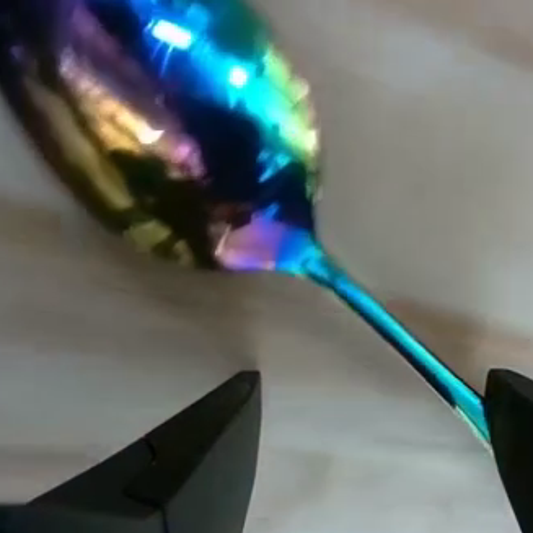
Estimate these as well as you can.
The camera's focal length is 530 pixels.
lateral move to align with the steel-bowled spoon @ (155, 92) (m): 0.033 to the left
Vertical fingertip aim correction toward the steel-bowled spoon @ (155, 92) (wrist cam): up
